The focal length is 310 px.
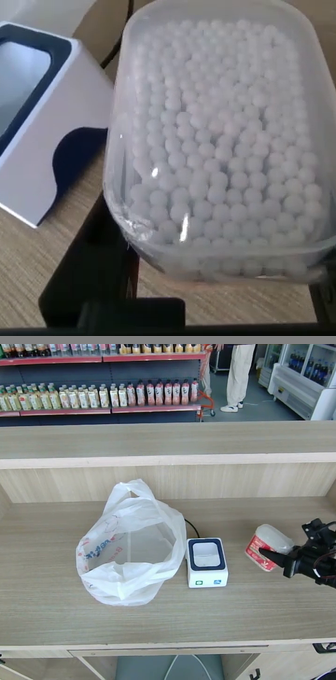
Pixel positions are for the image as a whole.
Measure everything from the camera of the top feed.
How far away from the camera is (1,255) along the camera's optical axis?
0.701 feet

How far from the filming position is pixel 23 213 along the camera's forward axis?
198 millimetres

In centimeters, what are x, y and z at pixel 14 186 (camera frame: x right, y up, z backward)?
(-9.1, -1.1, -18.6)

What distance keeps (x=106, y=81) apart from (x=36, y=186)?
0.083m

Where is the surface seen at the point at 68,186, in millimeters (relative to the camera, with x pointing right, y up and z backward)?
(-69, -13, -217)

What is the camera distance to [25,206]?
197mm

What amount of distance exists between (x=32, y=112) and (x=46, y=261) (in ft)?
0.308

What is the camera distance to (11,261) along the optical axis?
20.8cm

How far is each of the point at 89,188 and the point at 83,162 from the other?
19 mm

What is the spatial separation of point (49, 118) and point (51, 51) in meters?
0.045

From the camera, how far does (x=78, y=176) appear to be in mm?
225

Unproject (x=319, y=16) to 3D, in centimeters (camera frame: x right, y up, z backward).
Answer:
(12.3, 12.3, -23.6)

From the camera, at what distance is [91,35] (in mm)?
291

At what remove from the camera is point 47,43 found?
0.662 ft

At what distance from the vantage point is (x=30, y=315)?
0.184 m

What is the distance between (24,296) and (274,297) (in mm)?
148

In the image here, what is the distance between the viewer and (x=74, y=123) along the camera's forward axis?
20.2cm

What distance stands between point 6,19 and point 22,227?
0.158 meters
